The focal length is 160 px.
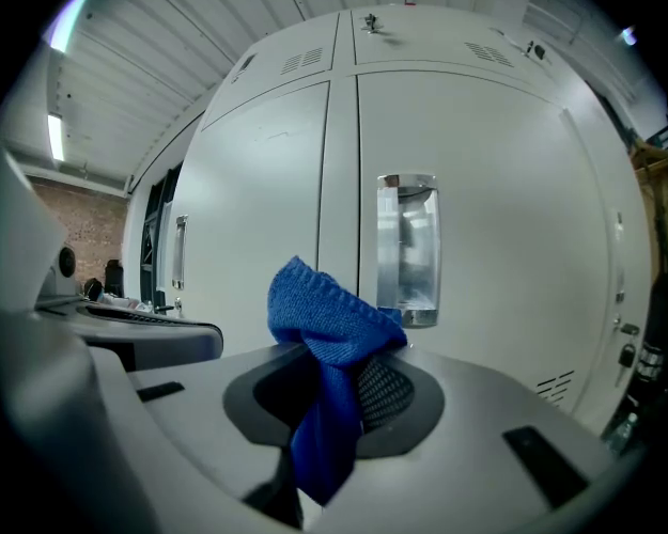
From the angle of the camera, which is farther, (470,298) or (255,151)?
(255,151)

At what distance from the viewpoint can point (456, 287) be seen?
0.301 ft

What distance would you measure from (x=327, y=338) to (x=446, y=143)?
0.521 ft

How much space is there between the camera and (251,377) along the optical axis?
0.173ft

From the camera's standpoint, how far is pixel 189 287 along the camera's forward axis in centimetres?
17.3

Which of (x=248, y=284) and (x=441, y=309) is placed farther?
(x=248, y=284)

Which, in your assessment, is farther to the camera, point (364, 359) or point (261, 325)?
point (261, 325)

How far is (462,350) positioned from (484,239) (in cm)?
7.9

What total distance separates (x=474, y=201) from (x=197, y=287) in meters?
0.290

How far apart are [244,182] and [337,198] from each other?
108 mm

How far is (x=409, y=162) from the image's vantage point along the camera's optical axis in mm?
99

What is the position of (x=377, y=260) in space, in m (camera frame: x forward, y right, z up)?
(0.107, 0.030, 0.005)

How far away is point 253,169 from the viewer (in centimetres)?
14.1

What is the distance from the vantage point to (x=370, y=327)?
0.077m

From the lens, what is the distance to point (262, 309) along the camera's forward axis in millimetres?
135

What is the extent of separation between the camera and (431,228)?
96 mm

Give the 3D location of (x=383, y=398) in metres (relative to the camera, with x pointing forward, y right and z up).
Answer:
(0.063, 0.023, -0.063)

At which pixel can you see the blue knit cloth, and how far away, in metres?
(331, 336), 0.077 metres
